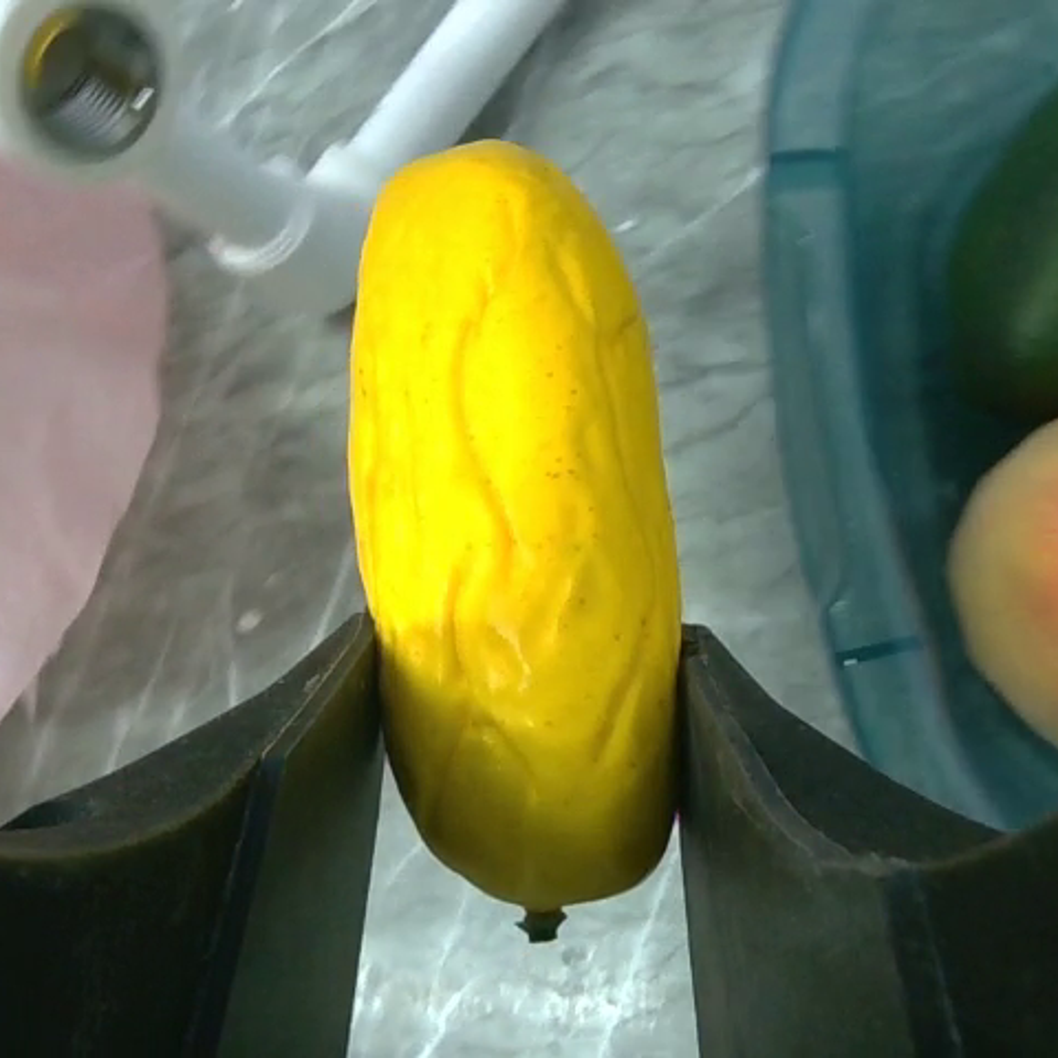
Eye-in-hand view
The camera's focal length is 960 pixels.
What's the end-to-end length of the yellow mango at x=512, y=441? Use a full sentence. The real-world length of the yellow mango at x=512, y=441 comes to approximately 0.112 m.
